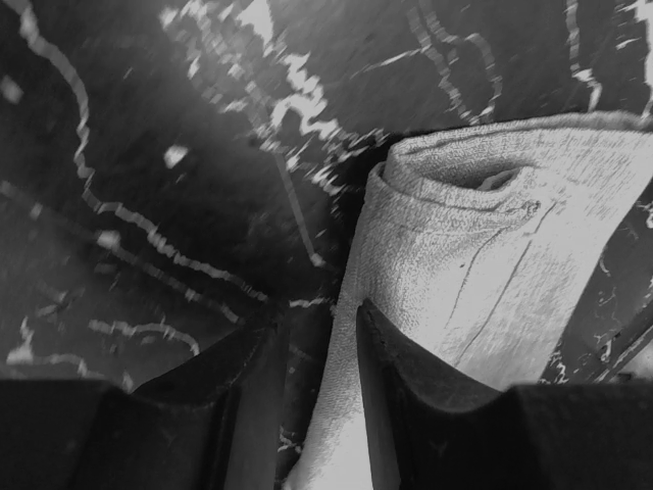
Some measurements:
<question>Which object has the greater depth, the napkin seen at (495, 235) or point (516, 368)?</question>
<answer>That's point (516, 368).</answer>
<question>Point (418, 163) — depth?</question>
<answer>I'd say 14.2cm.</answer>
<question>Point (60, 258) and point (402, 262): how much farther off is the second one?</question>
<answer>It's 3.9cm deeper.</answer>
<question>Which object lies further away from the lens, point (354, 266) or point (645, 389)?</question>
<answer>Point (354, 266), I'd say.</answer>
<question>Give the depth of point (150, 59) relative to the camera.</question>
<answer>Roughly 9.2cm.</answer>
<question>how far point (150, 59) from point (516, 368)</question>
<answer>roughly 22.4cm</answer>
